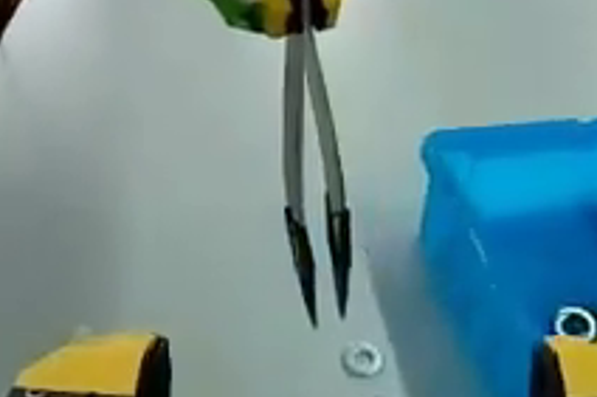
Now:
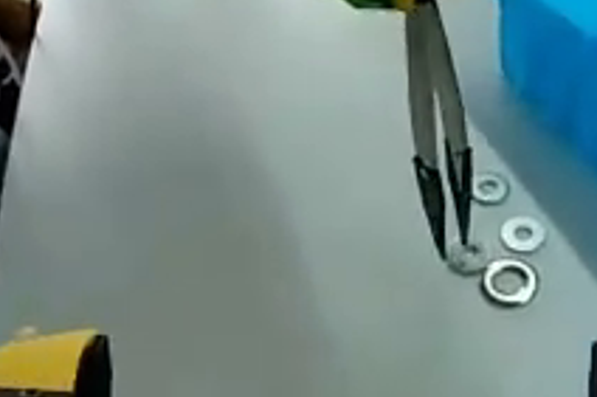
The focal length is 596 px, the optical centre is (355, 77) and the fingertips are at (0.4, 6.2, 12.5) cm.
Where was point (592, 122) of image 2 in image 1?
[485, 321]
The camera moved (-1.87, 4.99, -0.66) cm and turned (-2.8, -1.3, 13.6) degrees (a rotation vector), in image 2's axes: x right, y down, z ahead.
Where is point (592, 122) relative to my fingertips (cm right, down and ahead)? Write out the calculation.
Match in image 1: (485, 321)
Lens distortion: too large to triangulate
Depth by eye ≈ 21.1 cm
Right of the camera ≈ 8.9 cm
Down from the camera ≈ 1.7 cm
From the fingertips = (right, down, depth) − fingertips = (8.9, 1.7, 21.1) − (0.4, 6.2, 12.5) = (8.5, -4.5, 8.6) cm
Between the fingers? no
